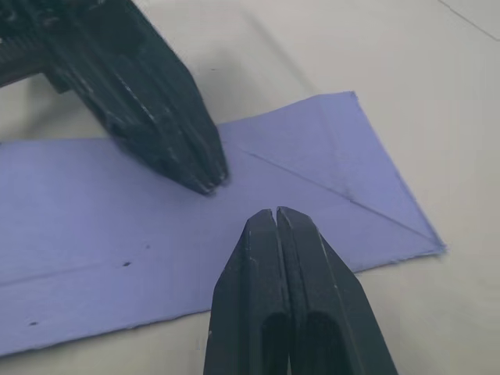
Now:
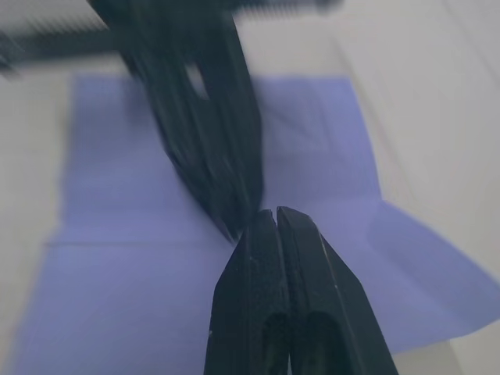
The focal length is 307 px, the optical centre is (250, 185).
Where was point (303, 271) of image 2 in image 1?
on the gripper
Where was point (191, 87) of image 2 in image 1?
moved
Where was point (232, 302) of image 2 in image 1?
on the gripper
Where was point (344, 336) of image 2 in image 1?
on the gripper
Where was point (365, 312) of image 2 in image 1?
on the gripper
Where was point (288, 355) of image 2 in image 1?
on the gripper
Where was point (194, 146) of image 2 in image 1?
moved
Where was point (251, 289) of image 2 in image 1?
on the gripper
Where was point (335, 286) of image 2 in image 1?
on the gripper
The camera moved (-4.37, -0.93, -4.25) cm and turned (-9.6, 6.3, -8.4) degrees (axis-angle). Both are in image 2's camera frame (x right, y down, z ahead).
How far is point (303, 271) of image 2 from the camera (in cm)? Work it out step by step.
Same point in image 1: it moves with the camera, so can't triangulate
Depth by eye ≈ 6.3 cm
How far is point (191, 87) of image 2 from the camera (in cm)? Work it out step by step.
Same point in image 1: it moved, so can't triangulate
Depth by eye ≈ 10.3 cm
